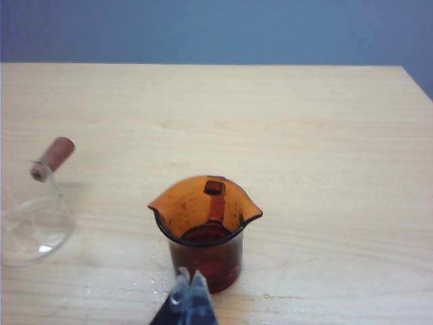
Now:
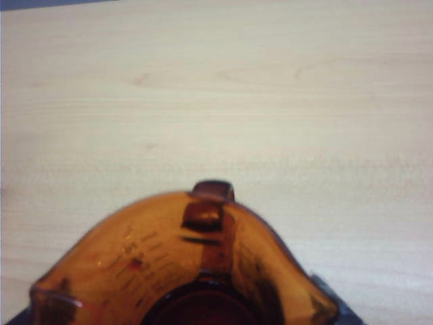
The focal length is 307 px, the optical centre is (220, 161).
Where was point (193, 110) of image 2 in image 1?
[200, 145]
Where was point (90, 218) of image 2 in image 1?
[141, 200]
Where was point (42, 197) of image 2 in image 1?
[110, 188]
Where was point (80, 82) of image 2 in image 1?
[123, 122]
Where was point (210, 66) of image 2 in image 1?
[211, 118]
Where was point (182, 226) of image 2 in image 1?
[203, 191]
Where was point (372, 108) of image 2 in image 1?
[307, 151]
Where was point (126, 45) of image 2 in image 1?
[153, 99]
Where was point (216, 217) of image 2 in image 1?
[220, 187]
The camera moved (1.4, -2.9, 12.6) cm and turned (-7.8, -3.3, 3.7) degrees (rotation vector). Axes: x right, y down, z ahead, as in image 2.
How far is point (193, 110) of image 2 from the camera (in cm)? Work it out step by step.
Same point in image 1: (200, 145)
Lens distortion: small
Without the rotation = (200, 145) rotated by (7.8, 3.3, -3.7) degrees = (215, 103)
Disparity in x = 215 - 193 = 22 px
Pixels from centre = 215 - 220 = -5 px
Depth = (focal length × move right - pixels from centre × move ahead) / disparity = (307 × 1.4 - (-5) × 12.6) / 22 = (429.8 - (-63)) / 22 = 492.8 / 22 = 22.4 cm
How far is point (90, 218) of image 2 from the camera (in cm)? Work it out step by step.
Same point in image 1: (141, 200)
Lens distortion: small
Without the rotation = (141, 200) rotated by (7.8, 3.3, -3.7) degrees = (161, 162)
Disparity in x = 161 - 90 = 71 px
Pixels from centre = 161 - 220 = -59 px
Depth = (focal length × move right - pixels from centre × move ahead) / disparity = (307 × 1.4 - (-59) × 12.6) / 71 = (429.8 - (-743.4)) / 71 = 1173.2 / 71 = 16.5 cm
